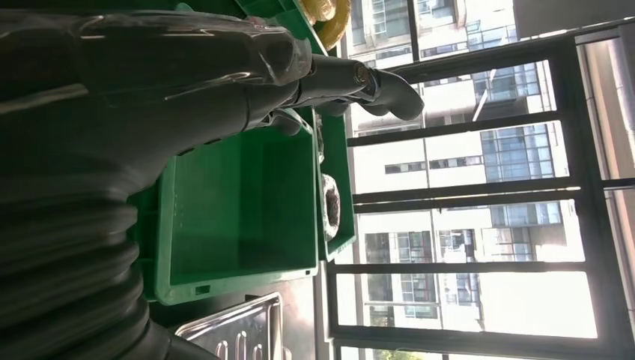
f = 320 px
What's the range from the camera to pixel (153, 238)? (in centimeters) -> 25
